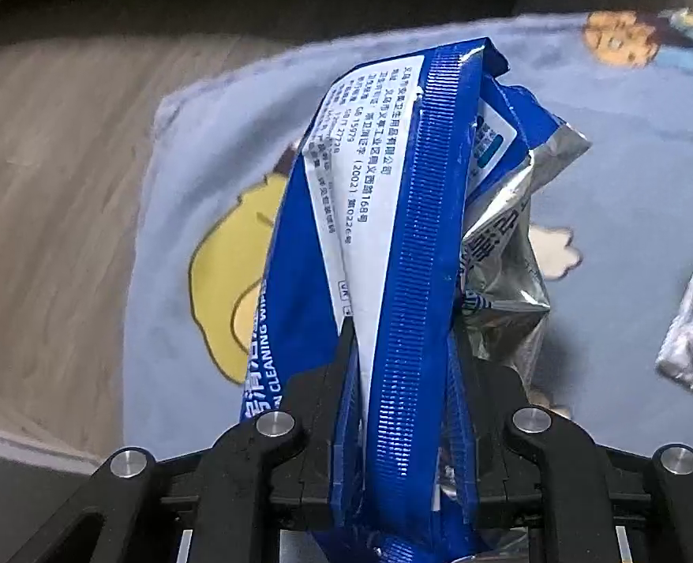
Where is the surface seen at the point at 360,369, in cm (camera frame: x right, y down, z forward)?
(0.3, 1.9, 10.3)

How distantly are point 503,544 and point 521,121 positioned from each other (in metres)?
0.108

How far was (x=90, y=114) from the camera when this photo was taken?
2.114 ft

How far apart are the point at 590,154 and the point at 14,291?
0.656 meters

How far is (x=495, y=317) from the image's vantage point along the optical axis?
119mm

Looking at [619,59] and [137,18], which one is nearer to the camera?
[619,59]

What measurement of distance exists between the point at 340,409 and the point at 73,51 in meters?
0.936

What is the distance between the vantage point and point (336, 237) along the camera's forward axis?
11.7 cm

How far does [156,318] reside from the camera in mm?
220

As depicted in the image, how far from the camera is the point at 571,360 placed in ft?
0.608

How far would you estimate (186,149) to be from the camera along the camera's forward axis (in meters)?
0.258

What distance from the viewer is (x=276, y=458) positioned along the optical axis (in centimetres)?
7.5

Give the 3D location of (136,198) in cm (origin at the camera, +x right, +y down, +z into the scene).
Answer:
(-26.3, -9.4, 55.8)

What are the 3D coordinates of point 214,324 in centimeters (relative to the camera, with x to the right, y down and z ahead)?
(-6.0, 2.0, 21.5)

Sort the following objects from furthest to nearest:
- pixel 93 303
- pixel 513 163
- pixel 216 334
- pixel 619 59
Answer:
pixel 93 303 → pixel 619 59 → pixel 216 334 → pixel 513 163

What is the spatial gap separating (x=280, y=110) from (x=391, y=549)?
0.225 m

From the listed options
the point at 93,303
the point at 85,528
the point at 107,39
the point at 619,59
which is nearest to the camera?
the point at 85,528

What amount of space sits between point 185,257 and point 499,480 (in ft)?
0.640

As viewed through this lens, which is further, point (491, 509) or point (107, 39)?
point (107, 39)

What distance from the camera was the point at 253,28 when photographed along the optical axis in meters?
0.655

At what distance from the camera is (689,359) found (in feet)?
0.559

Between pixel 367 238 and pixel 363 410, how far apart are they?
39 mm
